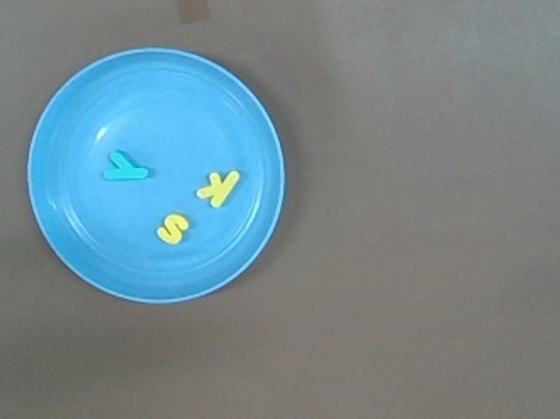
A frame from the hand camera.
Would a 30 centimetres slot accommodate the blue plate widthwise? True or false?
true
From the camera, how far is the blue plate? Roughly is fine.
53 centimetres
